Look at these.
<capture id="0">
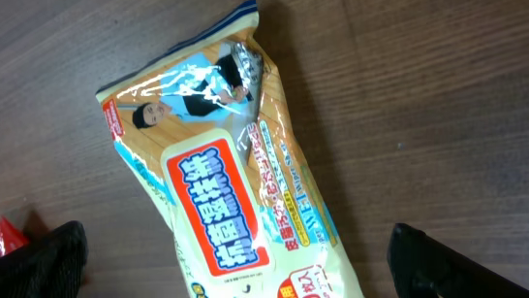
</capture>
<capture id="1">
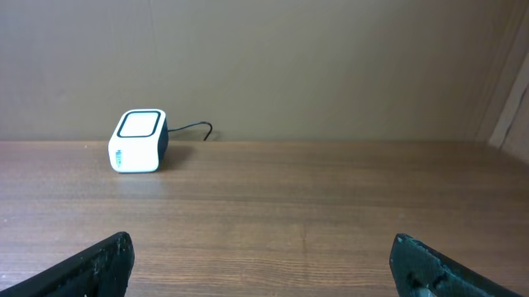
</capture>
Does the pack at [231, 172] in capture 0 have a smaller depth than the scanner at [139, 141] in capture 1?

yes

